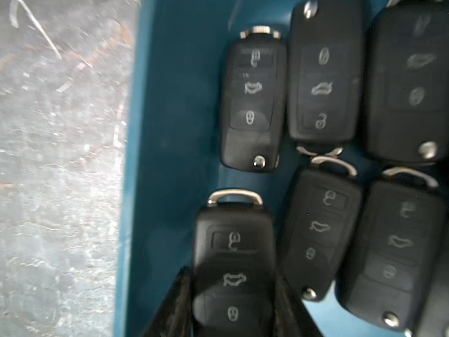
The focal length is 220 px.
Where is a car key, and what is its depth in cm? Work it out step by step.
Position in the image: (254, 79)
Opposite edges: (221, 96), (284, 100)
Apparent span = sqrt((284 - 221)^2 + (100 - 96)^2) = 63 px
True span ≈ 3.2 cm
Distance = focal length * true span / apparent span = 220 * 3.2 / 63 = 11.2 cm
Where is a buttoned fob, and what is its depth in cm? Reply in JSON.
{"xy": [327, 196], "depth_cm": 10.0}
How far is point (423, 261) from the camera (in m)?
0.09
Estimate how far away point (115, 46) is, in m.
0.15
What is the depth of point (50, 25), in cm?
16.6
